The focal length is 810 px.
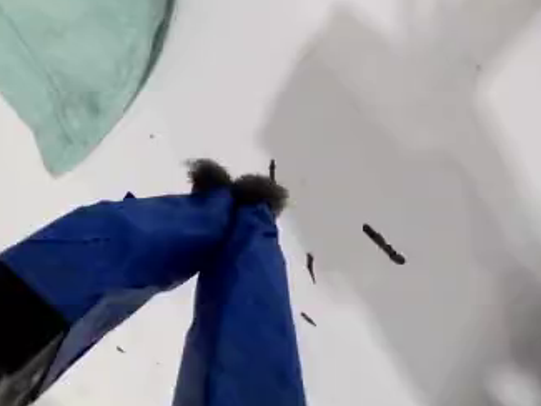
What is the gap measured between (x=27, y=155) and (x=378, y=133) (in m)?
0.145

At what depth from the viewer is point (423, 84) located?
222 mm

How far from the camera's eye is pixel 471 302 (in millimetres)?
227

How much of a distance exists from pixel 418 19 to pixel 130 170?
0.368 feet

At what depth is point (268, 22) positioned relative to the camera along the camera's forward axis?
24.2cm

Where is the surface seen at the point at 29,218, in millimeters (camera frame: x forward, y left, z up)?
(315, 95, -6)

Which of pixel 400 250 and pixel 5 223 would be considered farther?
pixel 5 223

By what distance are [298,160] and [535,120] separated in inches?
2.66

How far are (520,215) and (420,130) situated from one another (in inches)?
1.34

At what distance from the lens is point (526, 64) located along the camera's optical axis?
0.208 meters

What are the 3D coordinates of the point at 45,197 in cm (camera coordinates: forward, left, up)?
(30.7, 8.6, 0.2)

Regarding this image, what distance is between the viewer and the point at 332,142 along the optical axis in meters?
0.239

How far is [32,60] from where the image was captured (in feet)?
0.970

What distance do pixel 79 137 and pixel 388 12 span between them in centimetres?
12.3

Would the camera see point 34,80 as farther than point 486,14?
Yes

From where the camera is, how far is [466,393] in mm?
233

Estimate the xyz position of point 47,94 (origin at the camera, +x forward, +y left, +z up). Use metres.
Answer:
(0.295, 0.081, 0.040)

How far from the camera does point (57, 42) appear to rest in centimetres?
28.6

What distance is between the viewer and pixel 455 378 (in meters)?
0.234

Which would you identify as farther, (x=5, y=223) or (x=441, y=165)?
(x=5, y=223)
